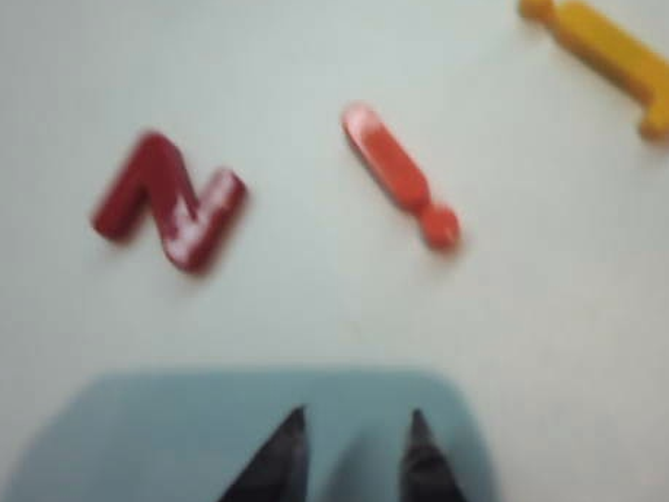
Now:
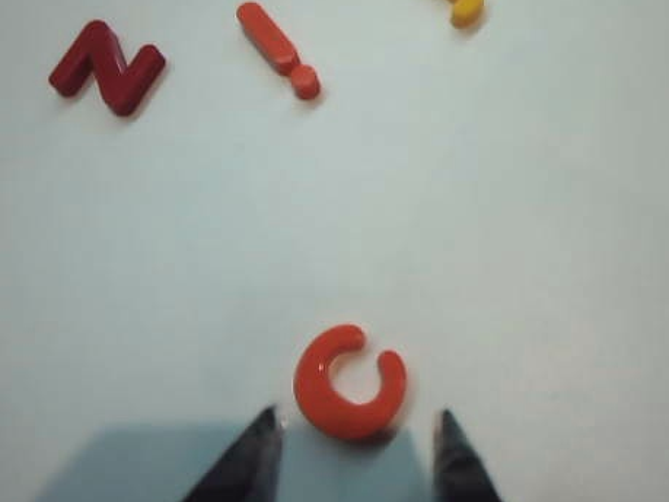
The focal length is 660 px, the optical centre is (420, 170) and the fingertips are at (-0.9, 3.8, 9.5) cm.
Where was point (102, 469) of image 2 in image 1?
out of view
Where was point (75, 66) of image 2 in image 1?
[123, 198]
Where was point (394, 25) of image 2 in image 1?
[557, 135]
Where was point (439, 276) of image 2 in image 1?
out of view
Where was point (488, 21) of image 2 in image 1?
out of view
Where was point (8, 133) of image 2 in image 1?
[36, 295]
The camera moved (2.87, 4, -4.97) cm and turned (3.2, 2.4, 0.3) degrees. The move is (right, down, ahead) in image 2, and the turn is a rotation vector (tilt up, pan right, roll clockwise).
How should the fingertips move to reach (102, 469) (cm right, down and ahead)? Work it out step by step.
Match in image 1: out of view, so can't triangulate
Estimated depth ≈ 14.1 cm
Right of the camera = (x - centre x) × depth / focal length = (102 - 420) × 14.1 / 660 = -6.8 cm
Down from the camera = (y - centre y) × depth / focal length = (469 - 170) × 14.1 / 660 = 6.4 cm
From the fingertips = (right, down, depth) - fingertips = (-6.8, 6.4, 14.1) - (-0.9, 3.8, 9.5) = (-5.9, 2.6, 4.6) cm
Between the fingers? no
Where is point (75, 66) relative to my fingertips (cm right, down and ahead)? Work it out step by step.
Match in image 1: (123, 198)
Lens distortion: small
Corrected for the turn = (123, 198) rotated by (-3.2, -2.4, -0.3) degrees = (88, 238)
Parallax in y = 238 - 66 = 172 px
Pixels from centre = 238 - 170 = 68 px
Depth = (focal length × move down - pixels from centre × move ahead) / parallax = (660 × 4 - 68 × (-4.97)) / 172 = (2640 - (-337.96)) / 172 = 2977.96 / 172 = 17.3 cm
Right of the camera = (x - centre x) × depth / focal length = (75 - 420) × 17.3 / 660 = -9.0 cm
Down from the camera = (y - centre y) × depth / focal length = (66 - 170) × 17.3 / 660 = -2.7 cm
From the fingertips = (right, down, depth) - fingertips = (-9.0, -2.7, 17.3) - (-0.9, 3.8, 9.5) = (-8.1, -6.5, 7.8) cm
Between the fingers? no
